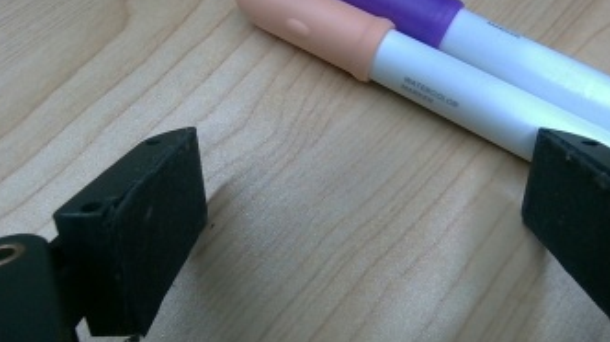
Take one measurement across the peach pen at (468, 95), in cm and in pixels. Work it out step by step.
Actual span ≈ 1.4 cm
Endpoints: (456, 122), (480, 73)
Apparent span = √((480 − 456)² + (122 − 73)²) = 55 px
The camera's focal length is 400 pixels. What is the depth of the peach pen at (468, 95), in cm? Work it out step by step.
Distance = focal length × actual span ÷ apparent span = 400 × 1.4 ÷ 55 = 10.2 cm
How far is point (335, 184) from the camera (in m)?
0.104
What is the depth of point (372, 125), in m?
0.111
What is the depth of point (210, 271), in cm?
9.4
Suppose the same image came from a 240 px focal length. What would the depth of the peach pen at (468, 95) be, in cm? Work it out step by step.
Distance = focal length × actual span ÷ apparent span = 240 × 1.4 ÷ 55 = 6.1 cm
